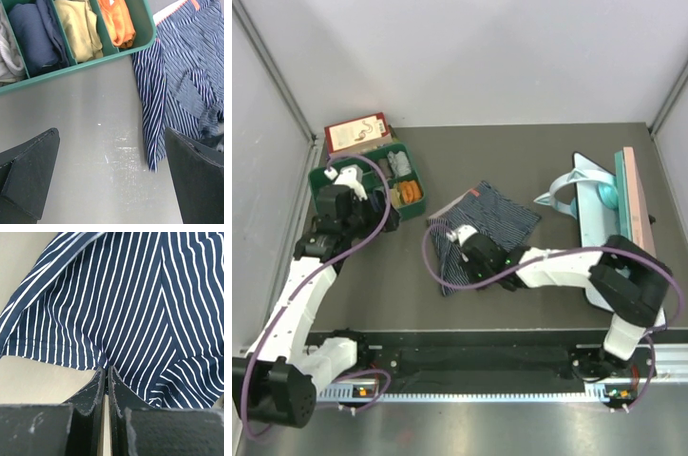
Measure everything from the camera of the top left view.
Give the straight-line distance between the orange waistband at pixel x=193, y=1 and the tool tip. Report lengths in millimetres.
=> My estimate: 383 mm.
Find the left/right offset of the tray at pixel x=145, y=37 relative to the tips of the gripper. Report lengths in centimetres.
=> Maybe 5.1 cm to the right.
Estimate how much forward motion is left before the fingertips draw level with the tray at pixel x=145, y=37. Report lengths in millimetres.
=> Around 178 mm forward.
